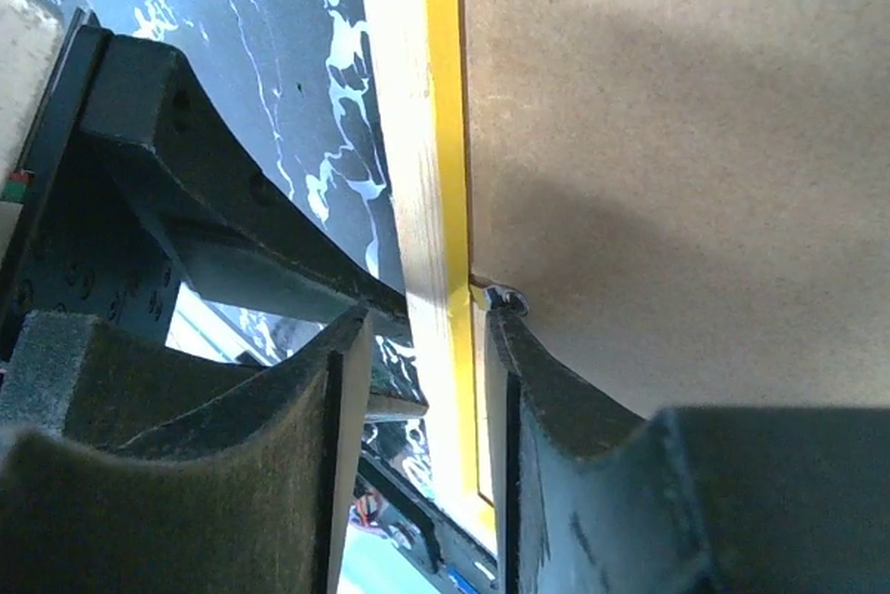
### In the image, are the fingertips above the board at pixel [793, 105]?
No.

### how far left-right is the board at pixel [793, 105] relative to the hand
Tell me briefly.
Around 5.1 cm to the right.

